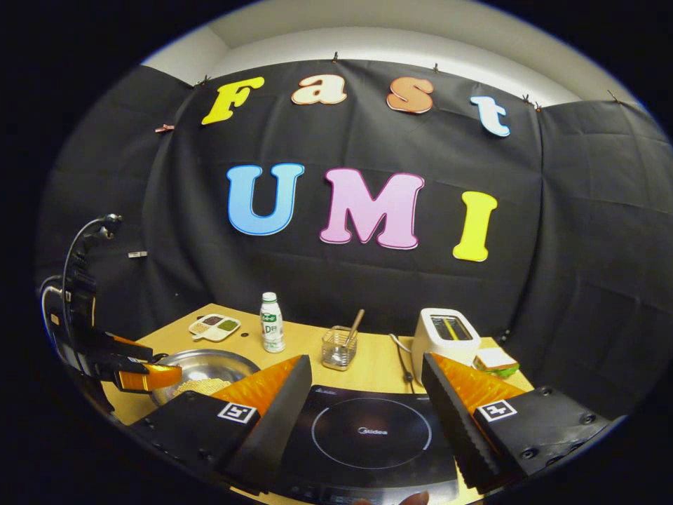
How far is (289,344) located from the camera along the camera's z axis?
62.6 centimetres

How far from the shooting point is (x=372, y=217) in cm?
81.2

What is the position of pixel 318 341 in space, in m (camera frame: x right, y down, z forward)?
(-0.063, 0.319, 0.658)

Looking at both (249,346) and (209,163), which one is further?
(209,163)

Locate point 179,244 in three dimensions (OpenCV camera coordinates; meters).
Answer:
(-0.729, -0.047, 0.843)

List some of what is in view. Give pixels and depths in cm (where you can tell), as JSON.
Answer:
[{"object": "cooktop", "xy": [372, 431]}, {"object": "sandwich", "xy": [495, 361], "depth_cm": 41.6}, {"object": "pot", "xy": [205, 368], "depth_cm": 38.7}]

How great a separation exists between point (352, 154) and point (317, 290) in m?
0.620

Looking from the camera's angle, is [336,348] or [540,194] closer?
[336,348]

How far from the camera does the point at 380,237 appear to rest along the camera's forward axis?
81.7 centimetres

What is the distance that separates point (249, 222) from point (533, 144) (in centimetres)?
140.6

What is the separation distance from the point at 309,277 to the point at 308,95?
935 mm

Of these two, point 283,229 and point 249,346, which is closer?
point 249,346

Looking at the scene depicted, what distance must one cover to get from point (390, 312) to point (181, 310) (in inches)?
39.20

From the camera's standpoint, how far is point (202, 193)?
0.830 metres

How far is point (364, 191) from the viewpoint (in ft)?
2.644

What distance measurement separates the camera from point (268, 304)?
21.66 inches

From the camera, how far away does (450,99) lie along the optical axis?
710mm

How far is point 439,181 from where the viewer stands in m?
0.765
